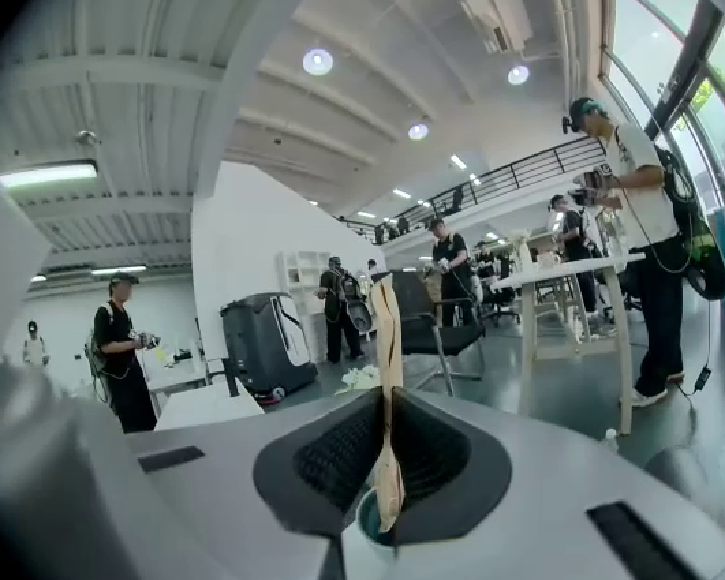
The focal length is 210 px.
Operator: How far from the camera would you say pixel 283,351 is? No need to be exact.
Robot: approx. 2.0 m
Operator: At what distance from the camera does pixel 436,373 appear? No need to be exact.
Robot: approx. 1.6 m
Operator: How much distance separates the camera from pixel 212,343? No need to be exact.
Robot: approx. 2.0 m
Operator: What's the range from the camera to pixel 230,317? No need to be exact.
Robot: approx. 2.0 m
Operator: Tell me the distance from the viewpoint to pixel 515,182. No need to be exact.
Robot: approx. 3.6 m
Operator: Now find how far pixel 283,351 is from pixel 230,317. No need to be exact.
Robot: approx. 0.7 m
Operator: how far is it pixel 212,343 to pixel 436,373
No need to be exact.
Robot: approx. 2.3 m
